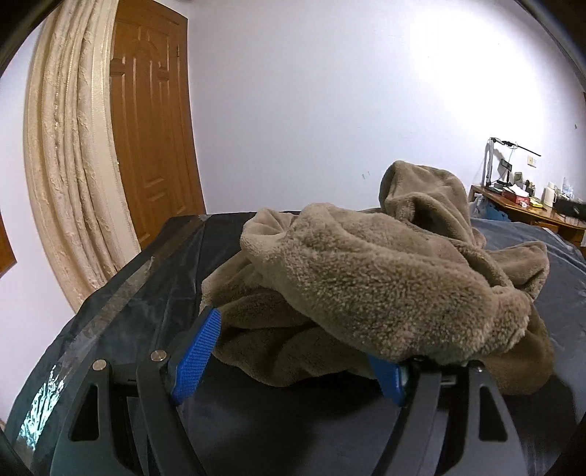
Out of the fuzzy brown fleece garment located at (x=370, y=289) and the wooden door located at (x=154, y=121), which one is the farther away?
The wooden door.
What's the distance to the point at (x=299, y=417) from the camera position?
15 centimeters.
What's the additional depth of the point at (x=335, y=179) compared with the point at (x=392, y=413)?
137 centimeters.
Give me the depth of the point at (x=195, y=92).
125 centimeters.
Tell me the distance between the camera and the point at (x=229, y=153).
149 centimeters.
